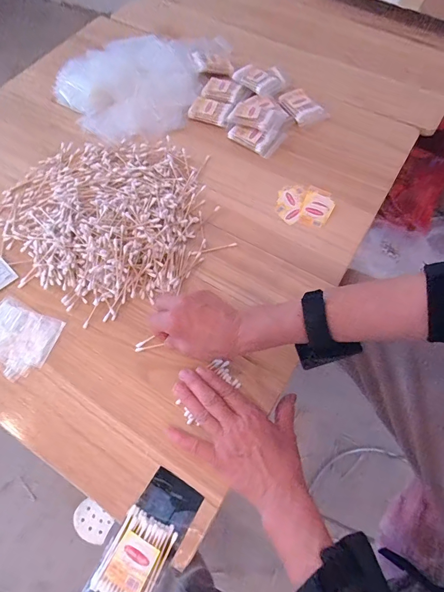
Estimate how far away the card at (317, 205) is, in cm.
56.1
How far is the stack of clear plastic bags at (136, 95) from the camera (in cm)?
68.3
